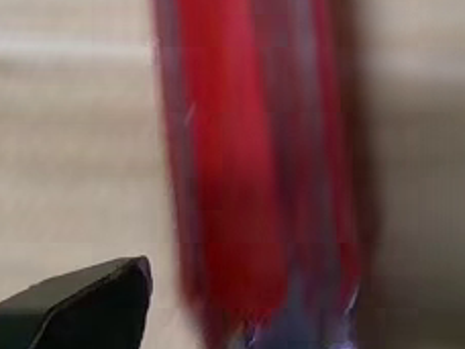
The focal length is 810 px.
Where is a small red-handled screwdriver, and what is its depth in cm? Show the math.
Pixel: (257, 150)
Edge pixels: (181, 266), (360, 246)
Apparent size = √((360 - 181)² + (266 - 246)²) = 180 px
True size ≈ 2.4 cm
Depth = focal length × true size / apparent size = 810 × 2.4 / 180 = 10.8 cm
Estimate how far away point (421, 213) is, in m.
0.113
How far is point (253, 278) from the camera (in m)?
0.104
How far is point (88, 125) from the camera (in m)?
0.126
